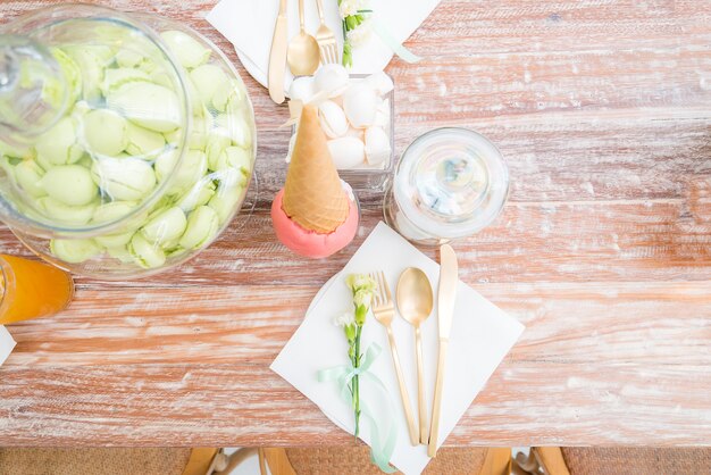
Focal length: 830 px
The true length of the gold spoon at pixel [416, 317], not its pixel size, is 18.7 cm.
When the waffle ice cream cone and the gold knife at pixel [443, 335] are compared by distance to the camera, the closer is the waffle ice cream cone.
The bigger of the two, the waffle ice cream cone or the gold knife at pixel [443, 335], is the gold knife.
